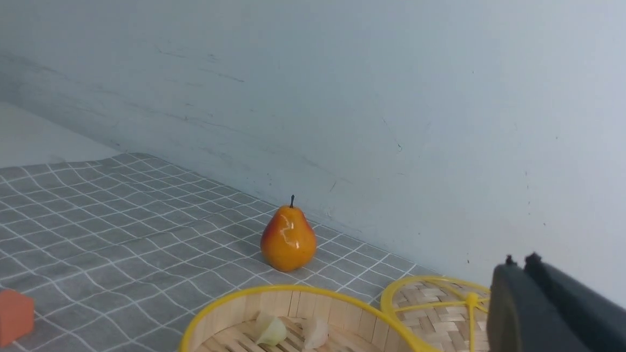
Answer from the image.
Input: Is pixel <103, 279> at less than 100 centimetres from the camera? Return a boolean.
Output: true
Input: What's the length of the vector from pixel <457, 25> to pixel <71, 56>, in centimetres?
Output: about 86.3 centimetres
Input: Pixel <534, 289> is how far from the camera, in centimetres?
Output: about 9.5 centimetres
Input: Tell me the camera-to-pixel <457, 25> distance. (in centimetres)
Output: about 68.9 centimetres
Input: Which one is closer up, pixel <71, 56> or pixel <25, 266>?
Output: pixel <25, 266>
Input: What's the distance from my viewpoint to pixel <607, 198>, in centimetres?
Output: about 63.4 centimetres
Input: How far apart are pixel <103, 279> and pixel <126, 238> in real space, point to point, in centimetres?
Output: about 10.9 centimetres
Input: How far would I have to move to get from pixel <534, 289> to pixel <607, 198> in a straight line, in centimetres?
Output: about 64.0 centimetres
